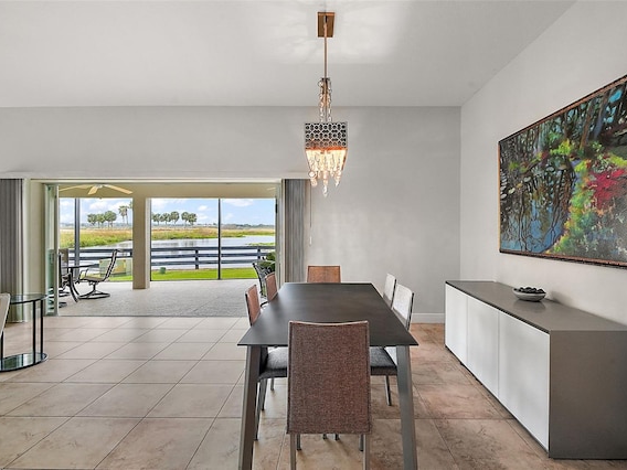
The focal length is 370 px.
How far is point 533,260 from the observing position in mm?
3262

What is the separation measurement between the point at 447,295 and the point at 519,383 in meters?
1.63

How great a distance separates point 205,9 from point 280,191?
9.03 feet

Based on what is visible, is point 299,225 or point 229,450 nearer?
point 229,450

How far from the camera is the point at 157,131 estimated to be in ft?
17.8

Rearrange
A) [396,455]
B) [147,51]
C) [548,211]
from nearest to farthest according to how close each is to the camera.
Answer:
1. [396,455]
2. [548,211]
3. [147,51]

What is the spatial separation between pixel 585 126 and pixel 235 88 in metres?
3.69

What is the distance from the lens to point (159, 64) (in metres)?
3.96

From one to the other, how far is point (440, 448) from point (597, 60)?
275 centimetres

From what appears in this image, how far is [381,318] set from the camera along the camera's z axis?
2.36 metres

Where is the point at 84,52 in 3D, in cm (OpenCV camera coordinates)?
(-222, -178, 370)

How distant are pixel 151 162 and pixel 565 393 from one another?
5379 millimetres

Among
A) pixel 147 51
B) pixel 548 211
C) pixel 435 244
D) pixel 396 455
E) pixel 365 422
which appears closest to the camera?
pixel 365 422

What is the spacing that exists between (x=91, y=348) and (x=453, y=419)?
389 cm

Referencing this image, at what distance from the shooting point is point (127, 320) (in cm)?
563

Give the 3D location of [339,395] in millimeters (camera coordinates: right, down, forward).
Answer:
(126, 770, 1790)

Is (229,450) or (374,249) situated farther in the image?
(374,249)

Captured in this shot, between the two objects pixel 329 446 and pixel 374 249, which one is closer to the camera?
pixel 329 446

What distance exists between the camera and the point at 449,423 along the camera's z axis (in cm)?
256

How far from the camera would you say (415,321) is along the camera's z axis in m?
5.28

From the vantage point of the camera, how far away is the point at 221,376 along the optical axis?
3.43 metres

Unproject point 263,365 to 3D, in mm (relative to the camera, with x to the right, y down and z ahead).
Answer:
(-318, 834, 2394)

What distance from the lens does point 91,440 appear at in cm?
242
